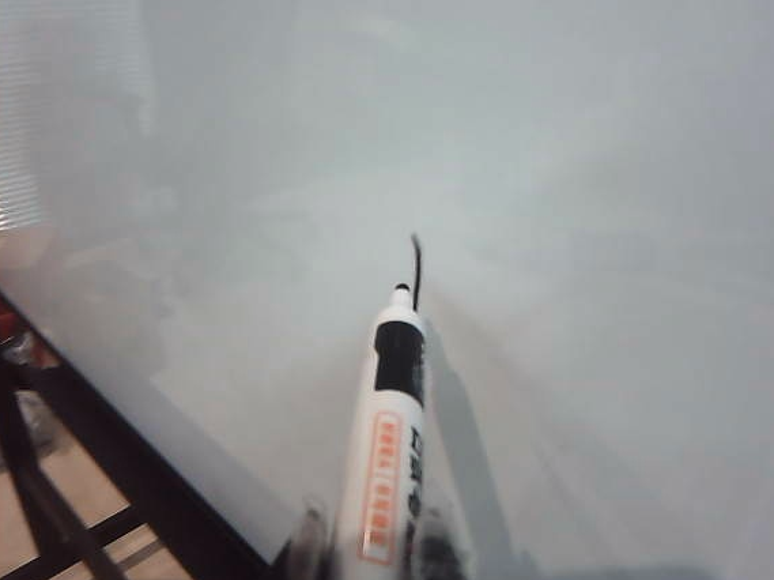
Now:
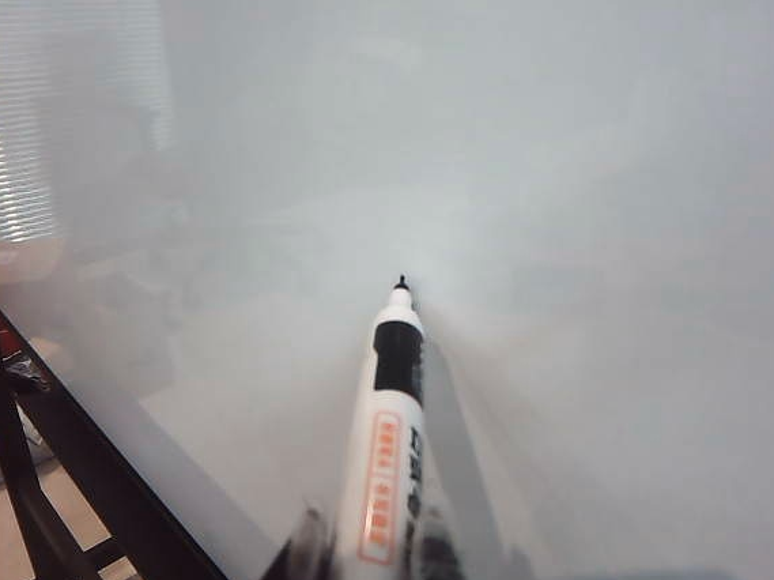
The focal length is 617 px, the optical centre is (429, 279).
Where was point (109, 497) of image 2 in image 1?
[123, 467]
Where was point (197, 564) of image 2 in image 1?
[212, 528]
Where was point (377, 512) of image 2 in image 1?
moved
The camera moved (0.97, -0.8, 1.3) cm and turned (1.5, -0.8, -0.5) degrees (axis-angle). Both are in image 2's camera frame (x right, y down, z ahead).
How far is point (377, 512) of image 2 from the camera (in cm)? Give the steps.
Same point in image 1: it moved, so can't triangulate
Estimated depth ≈ 9.0 cm
